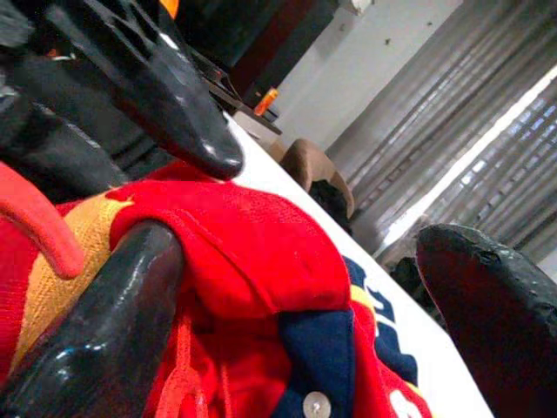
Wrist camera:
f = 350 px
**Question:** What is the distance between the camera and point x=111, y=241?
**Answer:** around 9.0 cm

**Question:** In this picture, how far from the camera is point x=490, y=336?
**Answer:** around 7.6 cm

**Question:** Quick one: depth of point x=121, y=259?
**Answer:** around 7.1 cm

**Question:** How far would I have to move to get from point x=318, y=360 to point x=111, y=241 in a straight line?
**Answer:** around 8.8 cm

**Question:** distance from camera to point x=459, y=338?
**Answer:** around 8.7 cm

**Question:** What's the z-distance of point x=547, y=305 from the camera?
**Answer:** around 6.4 cm

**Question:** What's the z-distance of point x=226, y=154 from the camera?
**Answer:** around 12.7 cm

